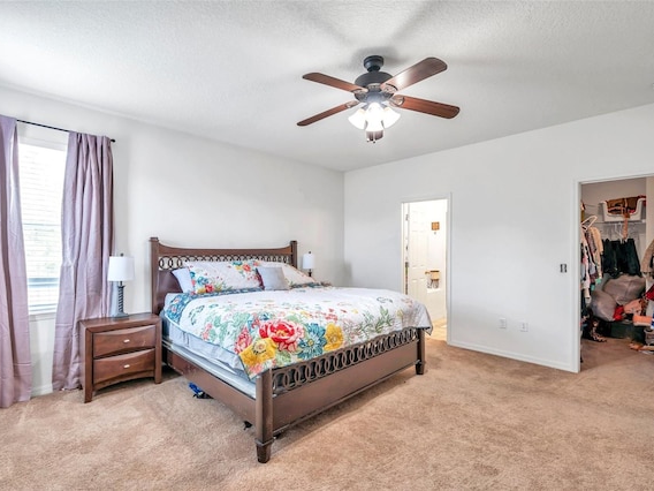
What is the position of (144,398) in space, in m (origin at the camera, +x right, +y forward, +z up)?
(-1.60, 2.98, -1.34)

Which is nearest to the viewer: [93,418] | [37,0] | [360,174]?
[37,0]

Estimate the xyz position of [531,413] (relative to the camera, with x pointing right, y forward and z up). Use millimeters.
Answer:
(1627, 2763, -1335)

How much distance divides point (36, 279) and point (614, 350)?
258 inches

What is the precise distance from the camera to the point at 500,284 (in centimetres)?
429

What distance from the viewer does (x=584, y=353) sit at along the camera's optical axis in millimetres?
4369

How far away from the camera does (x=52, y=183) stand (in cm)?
317

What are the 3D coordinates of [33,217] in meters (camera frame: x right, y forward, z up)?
(-2.66, 3.06, 0.26)

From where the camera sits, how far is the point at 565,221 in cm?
378

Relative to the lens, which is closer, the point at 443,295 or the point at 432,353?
the point at 432,353

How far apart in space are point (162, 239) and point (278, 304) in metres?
1.88

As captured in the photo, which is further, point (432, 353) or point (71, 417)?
point (432, 353)

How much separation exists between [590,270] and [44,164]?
19.4 ft

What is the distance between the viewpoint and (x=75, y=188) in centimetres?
319

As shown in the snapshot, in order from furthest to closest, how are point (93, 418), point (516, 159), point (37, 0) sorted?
point (516, 159)
point (93, 418)
point (37, 0)

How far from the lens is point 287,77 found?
8.98ft

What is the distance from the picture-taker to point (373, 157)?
202 inches

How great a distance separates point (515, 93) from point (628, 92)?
3.21ft

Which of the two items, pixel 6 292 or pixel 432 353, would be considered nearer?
pixel 6 292

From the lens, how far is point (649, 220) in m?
5.12

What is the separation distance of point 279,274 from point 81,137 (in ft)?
7.89

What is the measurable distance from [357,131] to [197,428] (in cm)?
332

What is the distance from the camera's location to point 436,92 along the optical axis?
298cm
